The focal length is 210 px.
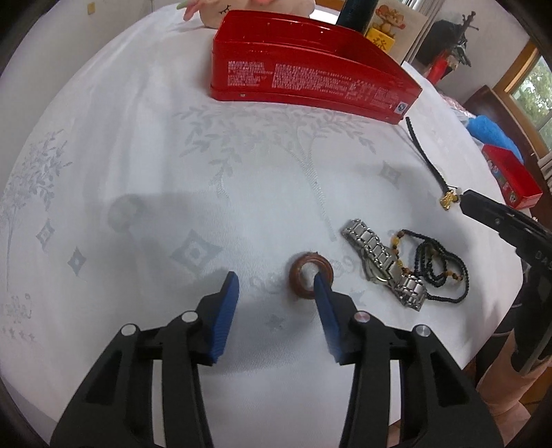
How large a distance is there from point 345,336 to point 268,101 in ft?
0.718

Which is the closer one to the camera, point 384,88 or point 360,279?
point 360,279

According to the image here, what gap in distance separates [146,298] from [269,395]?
0.323 ft

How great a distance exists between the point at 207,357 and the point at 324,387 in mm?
94

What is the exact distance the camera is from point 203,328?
7.2cm

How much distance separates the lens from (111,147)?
14.6 centimetres

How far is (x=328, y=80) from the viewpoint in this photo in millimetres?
175

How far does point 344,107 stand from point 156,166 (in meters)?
0.208

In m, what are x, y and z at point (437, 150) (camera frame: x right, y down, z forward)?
(0.245, -0.118, 0.239)

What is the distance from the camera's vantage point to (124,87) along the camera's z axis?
0.183 meters

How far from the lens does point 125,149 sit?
14.8 centimetres

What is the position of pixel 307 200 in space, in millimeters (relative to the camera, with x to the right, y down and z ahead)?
(23, -20, 157)

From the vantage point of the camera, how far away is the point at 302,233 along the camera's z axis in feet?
0.481

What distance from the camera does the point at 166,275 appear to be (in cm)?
11.9

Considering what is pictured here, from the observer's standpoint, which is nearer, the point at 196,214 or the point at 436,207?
the point at 196,214

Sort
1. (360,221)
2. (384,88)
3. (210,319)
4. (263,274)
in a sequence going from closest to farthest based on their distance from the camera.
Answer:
(210,319), (263,274), (360,221), (384,88)

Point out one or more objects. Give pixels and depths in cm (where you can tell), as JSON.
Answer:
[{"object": "small red box", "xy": [511, 176]}, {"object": "brown ring", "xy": [295, 275]}, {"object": "silver watch", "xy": [379, 261], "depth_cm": 14.1}, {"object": "black bead necklace", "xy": [441, 265]}, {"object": "white tablecloth", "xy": [137, 154], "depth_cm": 14.8}]

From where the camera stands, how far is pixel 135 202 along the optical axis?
133 mm
